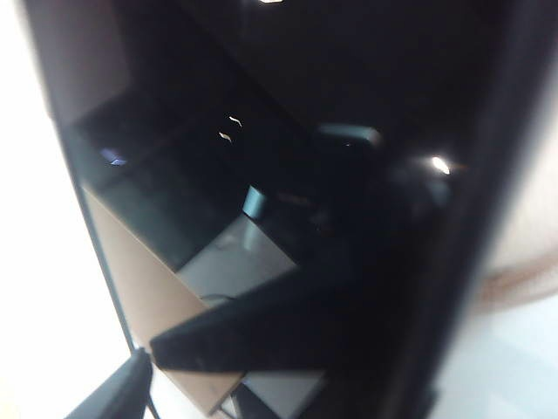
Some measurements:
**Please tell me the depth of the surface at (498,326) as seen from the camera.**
8 cm

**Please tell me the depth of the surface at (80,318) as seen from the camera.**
22 cm

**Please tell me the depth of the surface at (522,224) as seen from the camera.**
8 cm

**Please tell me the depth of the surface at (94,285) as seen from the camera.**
21 cm

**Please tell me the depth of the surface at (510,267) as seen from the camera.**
8 cm

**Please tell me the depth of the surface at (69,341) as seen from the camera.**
24 cm

